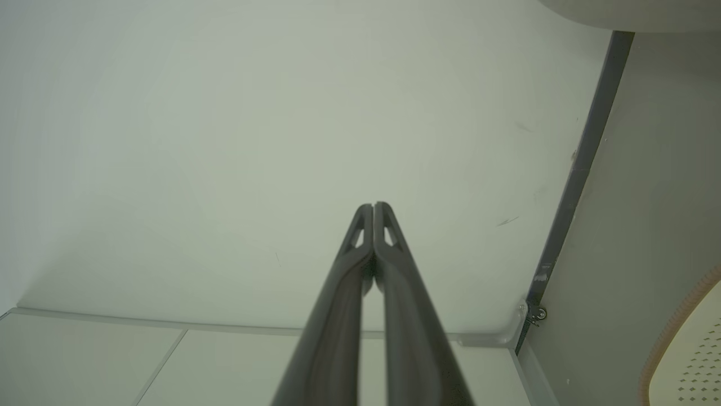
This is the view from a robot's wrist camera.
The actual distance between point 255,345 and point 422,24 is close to 108.3 cm.
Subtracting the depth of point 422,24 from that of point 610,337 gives 8.7 cm.
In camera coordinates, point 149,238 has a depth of 88.2 cm.
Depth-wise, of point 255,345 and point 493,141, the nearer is point 493,141.
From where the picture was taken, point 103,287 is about 101.9 cm away.
